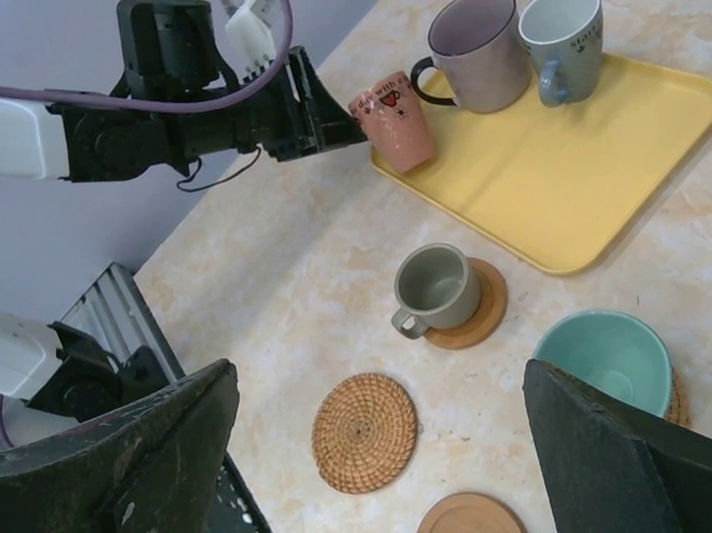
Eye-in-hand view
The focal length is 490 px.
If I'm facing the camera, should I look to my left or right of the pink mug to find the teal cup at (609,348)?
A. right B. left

B.

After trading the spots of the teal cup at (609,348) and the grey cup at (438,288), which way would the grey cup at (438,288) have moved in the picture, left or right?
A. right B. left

A.

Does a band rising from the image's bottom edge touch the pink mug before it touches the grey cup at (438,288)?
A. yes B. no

B.

